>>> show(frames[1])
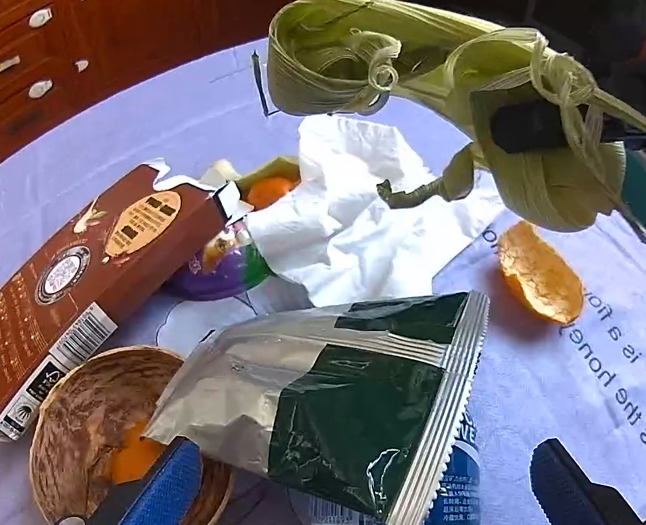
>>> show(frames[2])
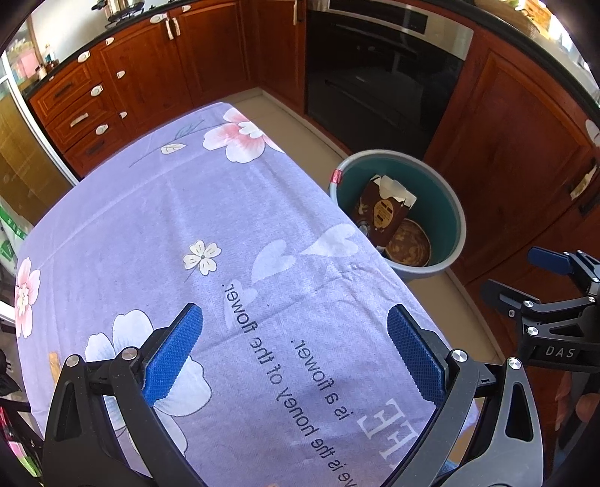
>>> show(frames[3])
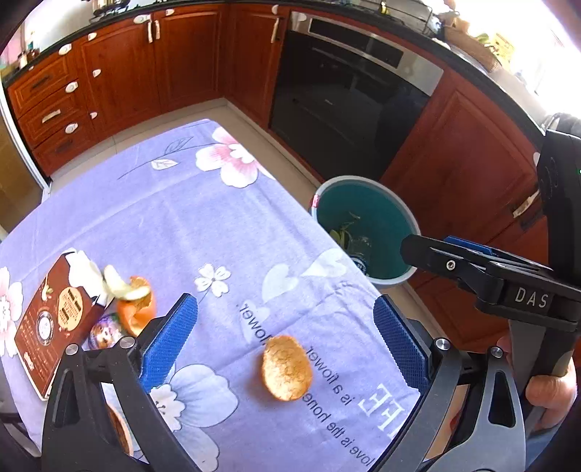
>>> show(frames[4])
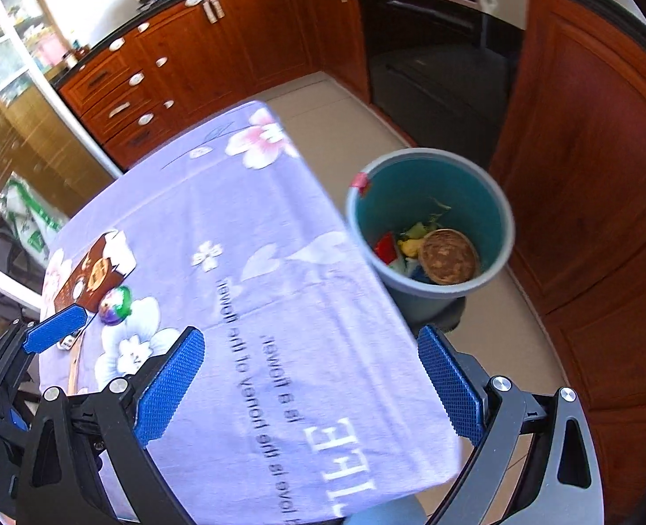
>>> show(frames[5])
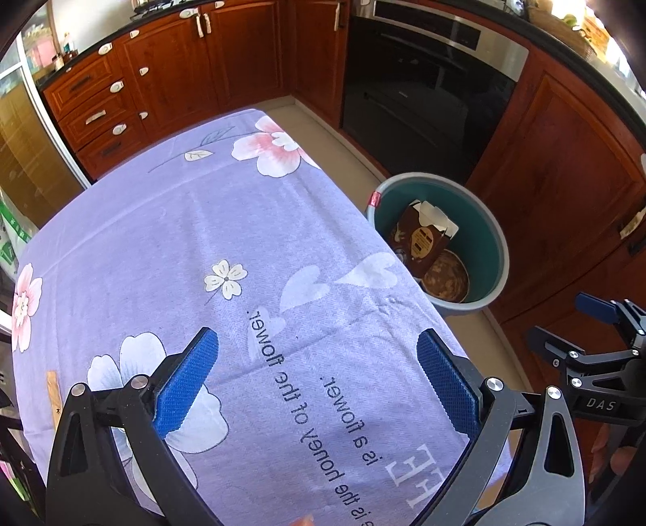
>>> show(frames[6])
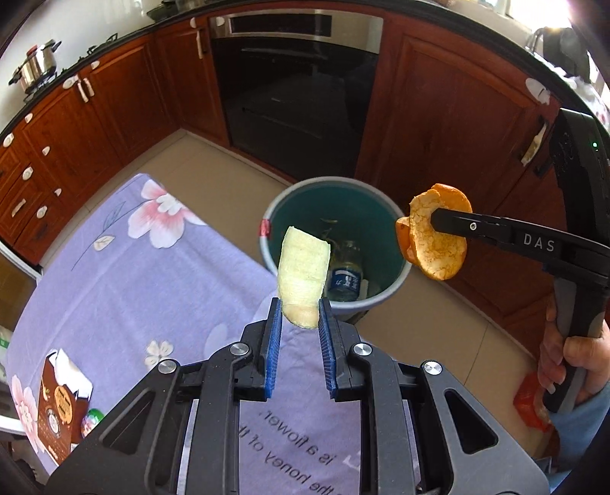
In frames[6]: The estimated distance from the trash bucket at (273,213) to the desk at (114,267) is twenty-six centimetres.
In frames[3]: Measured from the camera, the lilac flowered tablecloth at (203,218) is twenty-seven centimetres away.
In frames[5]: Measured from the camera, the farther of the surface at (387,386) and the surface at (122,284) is the surface at (122,284).
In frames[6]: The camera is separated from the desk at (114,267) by twenty-five centimetres.
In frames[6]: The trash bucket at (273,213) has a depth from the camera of thirty-seven centimetres.
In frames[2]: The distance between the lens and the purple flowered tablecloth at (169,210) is twenty-five centimetres.
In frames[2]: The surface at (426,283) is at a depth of seventy centimetres.
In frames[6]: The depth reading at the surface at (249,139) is eighty-seven centimetres.
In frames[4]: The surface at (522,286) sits fifty-nine centimetres from the camera.
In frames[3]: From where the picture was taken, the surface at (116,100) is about seventy-six centimetres away.
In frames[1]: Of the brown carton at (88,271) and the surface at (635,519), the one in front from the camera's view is the surface at (635,519).
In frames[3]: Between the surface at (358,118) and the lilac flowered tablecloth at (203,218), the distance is fifty-nine centimetres.
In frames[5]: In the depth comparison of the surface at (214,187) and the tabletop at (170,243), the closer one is the tabletop at (170,243).
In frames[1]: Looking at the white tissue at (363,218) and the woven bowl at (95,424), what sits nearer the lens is the woven bowl.
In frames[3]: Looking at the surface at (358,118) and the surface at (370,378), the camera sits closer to the surface at (370,378).
